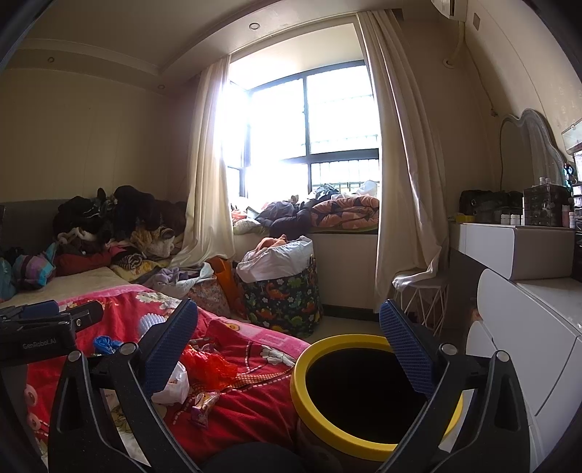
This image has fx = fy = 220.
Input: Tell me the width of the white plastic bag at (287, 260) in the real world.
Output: The real-world width of the white plastic bag at (287, 260) is close to 18.6cm.
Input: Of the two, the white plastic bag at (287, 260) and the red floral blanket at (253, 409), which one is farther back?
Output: When the white plastic bag at (287, 260) and the red floral blanket at (253, 409) are compared by camera distance, the farther is the white plastic bag.
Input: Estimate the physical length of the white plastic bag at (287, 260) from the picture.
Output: In real life, the white plastic bag at (287, 260) is about 49.6cm long.
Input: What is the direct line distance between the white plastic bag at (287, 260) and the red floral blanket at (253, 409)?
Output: Taking depth into account, the white plastic bag at (287, 260) and the red floral blanket at (253, 409) are 104.4cm apart.
